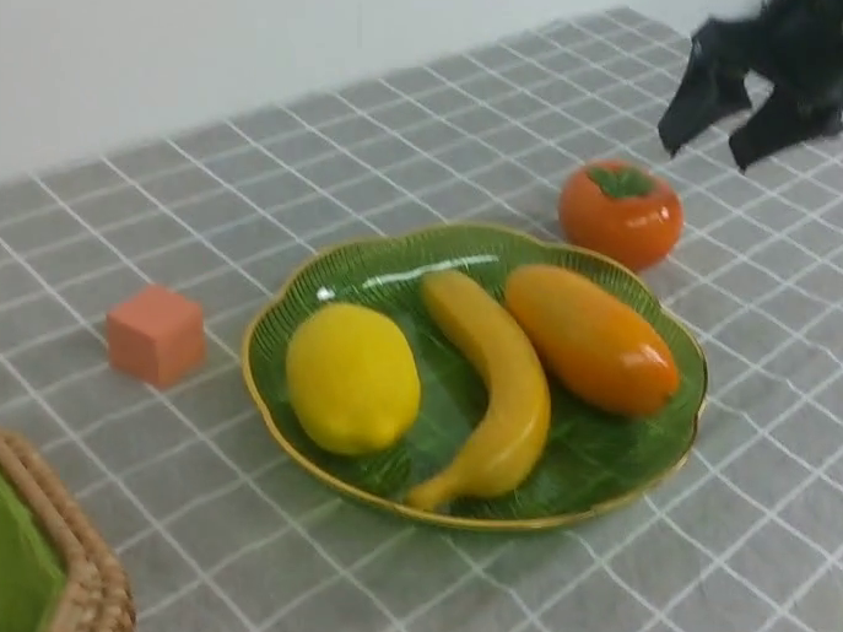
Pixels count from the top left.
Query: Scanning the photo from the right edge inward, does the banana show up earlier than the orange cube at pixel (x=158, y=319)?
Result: Yes.
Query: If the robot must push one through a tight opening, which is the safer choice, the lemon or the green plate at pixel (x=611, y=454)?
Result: The lemon.
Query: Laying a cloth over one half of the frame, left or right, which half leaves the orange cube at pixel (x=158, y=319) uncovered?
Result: Right.
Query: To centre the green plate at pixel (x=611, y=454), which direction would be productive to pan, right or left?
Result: Right.
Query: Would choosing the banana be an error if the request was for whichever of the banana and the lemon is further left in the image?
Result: Yes.
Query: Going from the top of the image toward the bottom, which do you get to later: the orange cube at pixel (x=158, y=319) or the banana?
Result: The banana.
